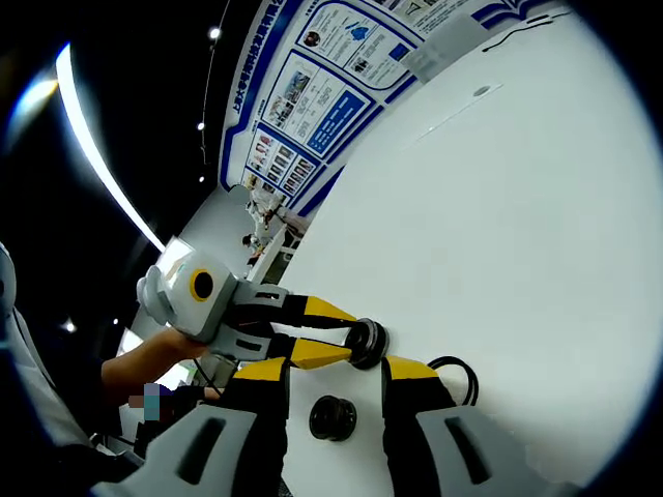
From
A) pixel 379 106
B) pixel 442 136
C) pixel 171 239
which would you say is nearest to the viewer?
pixel 442 136

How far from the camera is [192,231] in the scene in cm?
362.0

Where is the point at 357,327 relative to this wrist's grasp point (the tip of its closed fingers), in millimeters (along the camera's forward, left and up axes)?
(53, -15, 1)

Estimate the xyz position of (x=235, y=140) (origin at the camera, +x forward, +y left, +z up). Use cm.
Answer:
(276.2, 153.1, 177.8)

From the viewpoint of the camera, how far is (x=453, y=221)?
17.9cm

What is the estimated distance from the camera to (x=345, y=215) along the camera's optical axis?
1.584 feet

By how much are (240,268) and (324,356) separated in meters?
4.195

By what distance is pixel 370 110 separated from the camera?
186.7cm

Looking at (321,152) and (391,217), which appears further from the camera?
(321,152)

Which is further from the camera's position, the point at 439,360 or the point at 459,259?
the point at 459,259

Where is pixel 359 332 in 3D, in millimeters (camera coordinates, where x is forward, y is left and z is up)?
(172, -20, -63)

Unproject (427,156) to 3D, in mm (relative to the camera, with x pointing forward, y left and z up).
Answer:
(297, -144, 156)

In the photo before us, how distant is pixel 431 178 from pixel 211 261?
27.0 centimetres

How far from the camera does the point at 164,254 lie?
321.5cm

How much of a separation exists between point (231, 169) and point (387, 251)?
401.5 centimetres

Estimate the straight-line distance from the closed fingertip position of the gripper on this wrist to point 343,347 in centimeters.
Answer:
3.9

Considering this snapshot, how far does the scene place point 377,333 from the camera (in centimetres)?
16.2

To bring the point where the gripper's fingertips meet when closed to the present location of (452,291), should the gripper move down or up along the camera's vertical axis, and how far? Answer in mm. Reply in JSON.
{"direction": "up", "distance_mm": 36}

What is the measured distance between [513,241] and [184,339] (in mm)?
296

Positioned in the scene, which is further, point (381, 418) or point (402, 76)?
point (402, 76)

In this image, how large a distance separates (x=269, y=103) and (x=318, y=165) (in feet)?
3.585

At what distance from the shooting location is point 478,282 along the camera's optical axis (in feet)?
0.409

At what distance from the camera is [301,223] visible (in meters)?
2.274

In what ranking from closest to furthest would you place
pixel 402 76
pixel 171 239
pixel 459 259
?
pixel 459 259
pixel 402 76
pixel 171 239

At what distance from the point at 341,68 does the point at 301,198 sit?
7.433ft

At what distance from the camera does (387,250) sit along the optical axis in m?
0.250

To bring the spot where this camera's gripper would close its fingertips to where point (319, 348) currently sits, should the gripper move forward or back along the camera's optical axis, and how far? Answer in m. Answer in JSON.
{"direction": "forward", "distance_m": 0.036}
